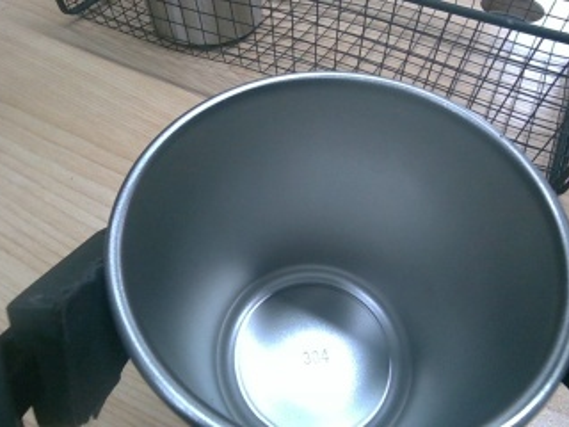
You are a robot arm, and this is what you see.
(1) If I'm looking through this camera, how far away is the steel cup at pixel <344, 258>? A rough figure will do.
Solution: Approx. 114 millimetres
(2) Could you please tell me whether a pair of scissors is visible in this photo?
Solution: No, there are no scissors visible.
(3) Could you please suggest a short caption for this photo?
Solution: Looking down into an empty metal cup
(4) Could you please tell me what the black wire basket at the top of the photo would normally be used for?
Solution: It is normally used for holding and organising items.
